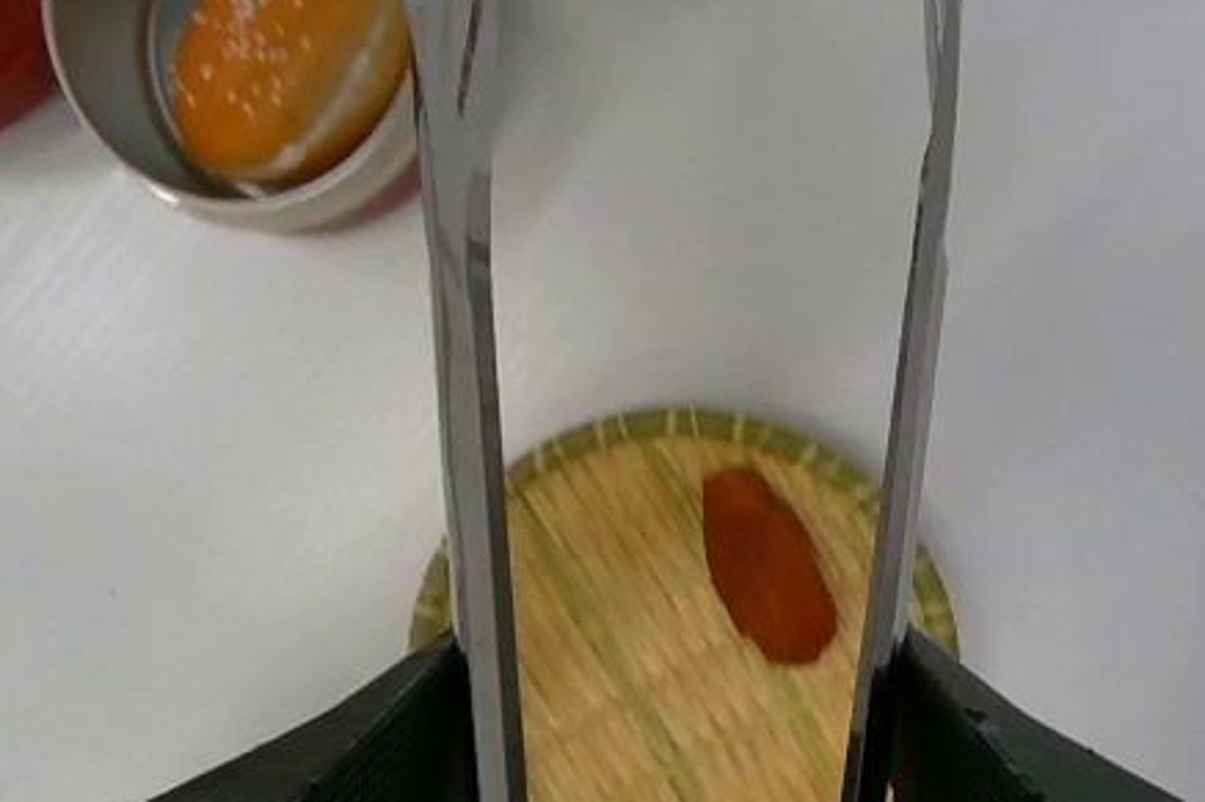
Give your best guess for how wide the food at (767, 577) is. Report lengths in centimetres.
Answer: 3.3 centimetres
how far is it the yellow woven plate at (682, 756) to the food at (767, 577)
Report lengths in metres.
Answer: 0.072 metres
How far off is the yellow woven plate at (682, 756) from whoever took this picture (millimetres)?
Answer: 363 millimetres
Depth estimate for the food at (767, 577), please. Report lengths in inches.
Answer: 13.3 inches
